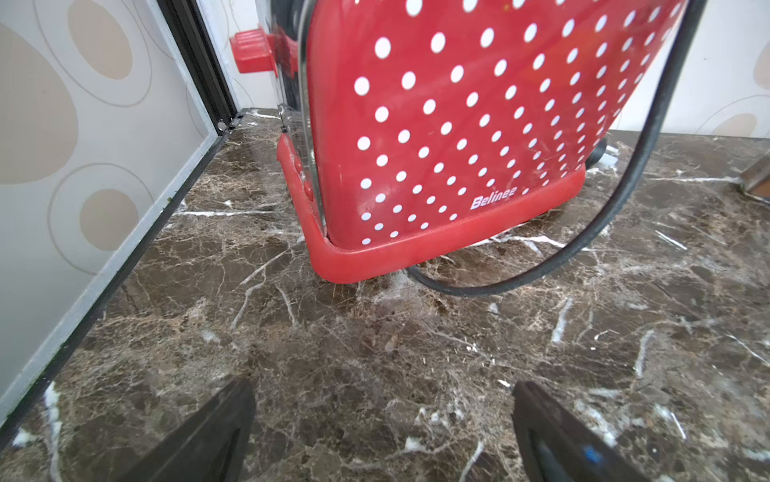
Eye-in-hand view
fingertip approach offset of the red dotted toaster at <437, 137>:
3.4 in.
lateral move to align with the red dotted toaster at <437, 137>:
1.2 in right.
